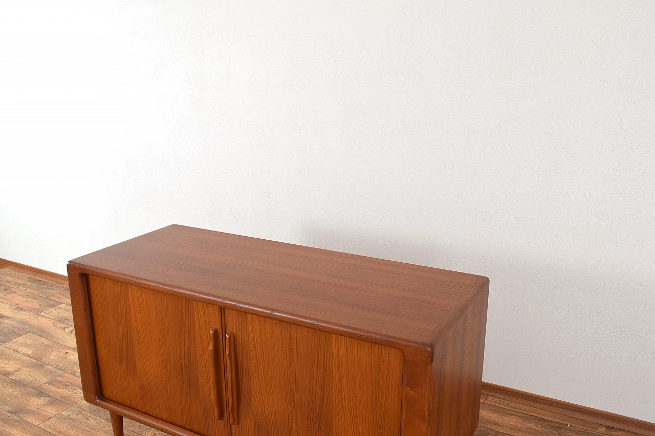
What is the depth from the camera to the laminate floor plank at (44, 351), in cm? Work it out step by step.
Edges: (0, 345), (79, 375)
Actual size across the line of sight ≈ 37.8 cm
Size in pixels = √((79 − 0)² + (375 − 345)²) = 85 px
Focal length ≈ 550 px
Depth = focal length × actual size / size in pixels = 550 × 37.8 / 85 = 244.6 cm
